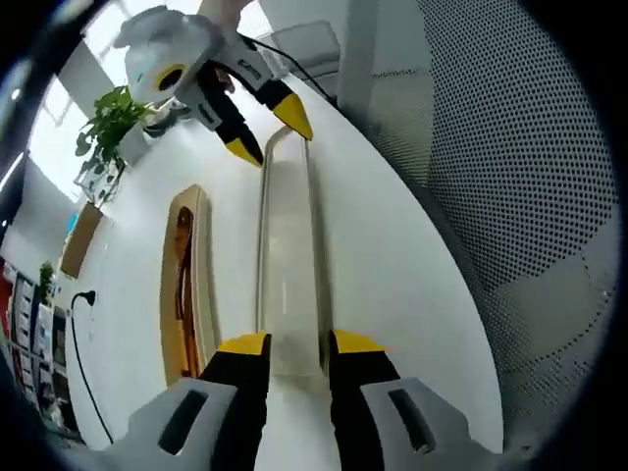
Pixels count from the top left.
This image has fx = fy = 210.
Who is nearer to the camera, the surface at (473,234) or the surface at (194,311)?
The surface at (473,234)
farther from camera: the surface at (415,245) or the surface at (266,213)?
The surface at (266,213)
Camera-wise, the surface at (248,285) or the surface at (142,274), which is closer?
The surface at (248,285)
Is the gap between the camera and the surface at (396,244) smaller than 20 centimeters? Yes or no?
Yes
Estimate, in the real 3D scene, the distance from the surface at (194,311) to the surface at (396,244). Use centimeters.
16.5 centimeters
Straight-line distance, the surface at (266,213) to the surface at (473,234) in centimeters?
17.7 centimeters
